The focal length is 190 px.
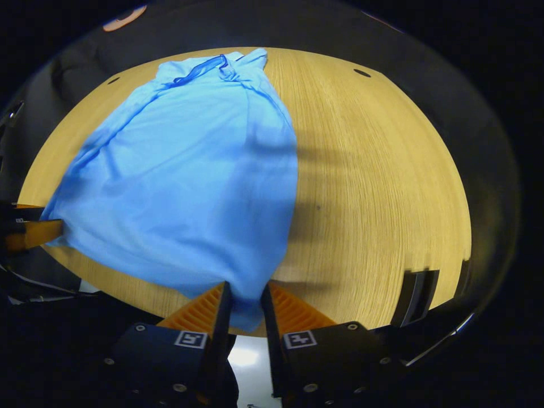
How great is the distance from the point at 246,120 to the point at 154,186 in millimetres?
130

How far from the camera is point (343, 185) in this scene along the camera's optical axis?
16.9 centimetres

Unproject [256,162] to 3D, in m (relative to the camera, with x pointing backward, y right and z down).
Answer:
(-0.165, -0.013, -0.044)

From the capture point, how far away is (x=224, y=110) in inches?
7.64

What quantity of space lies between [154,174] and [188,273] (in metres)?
0.12

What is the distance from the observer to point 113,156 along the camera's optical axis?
15.7 cm

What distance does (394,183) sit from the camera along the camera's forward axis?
17.9 centimetres

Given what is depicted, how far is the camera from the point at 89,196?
0.13m

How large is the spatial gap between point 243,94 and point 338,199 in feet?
0.66

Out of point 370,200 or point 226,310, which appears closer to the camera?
point 226,310

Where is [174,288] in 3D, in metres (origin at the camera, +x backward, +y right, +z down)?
(-0.122, -0.080, 0.083)

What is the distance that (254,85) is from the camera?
0.700 feet

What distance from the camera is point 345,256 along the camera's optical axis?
14.2 centimetres

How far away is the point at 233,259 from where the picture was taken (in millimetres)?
129

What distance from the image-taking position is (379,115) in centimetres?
23.5

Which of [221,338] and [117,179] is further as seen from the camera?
[117,179]

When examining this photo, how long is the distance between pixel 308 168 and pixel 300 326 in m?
0.15

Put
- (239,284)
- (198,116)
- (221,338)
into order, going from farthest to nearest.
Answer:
(198,116), (239,284), (221,338)

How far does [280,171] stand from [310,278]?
10.9 centimetres

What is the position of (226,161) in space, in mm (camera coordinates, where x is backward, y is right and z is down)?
(-163, -42, -46)

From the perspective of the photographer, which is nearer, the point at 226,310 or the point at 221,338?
the point at 221,338

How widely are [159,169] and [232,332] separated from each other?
0.19 m

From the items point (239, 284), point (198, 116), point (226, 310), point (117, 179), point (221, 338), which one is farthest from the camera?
point (198, 116)
